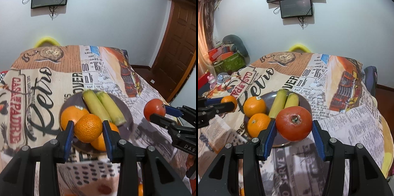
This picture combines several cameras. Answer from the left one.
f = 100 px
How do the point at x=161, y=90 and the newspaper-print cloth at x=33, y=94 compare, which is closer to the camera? The newspaper-print cloth at x=33, y=94.
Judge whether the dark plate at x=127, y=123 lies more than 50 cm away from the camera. No.
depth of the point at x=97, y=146 17.3 cm.
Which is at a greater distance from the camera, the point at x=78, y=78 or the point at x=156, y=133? The point at x=78, y=78.
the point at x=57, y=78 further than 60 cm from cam No.
